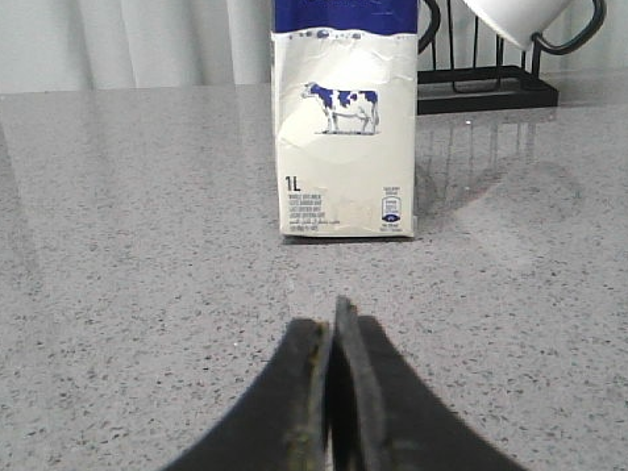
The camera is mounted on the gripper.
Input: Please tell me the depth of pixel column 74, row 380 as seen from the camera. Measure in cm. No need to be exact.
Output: 26 centimetres
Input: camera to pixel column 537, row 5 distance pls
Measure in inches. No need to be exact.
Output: 21 inches
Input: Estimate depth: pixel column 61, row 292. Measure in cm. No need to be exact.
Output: 33 centimetres
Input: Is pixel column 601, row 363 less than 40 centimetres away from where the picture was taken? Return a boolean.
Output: true
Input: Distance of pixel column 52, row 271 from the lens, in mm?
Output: 352 millimetres
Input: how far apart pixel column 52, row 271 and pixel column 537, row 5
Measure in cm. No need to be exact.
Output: 42 centimetres
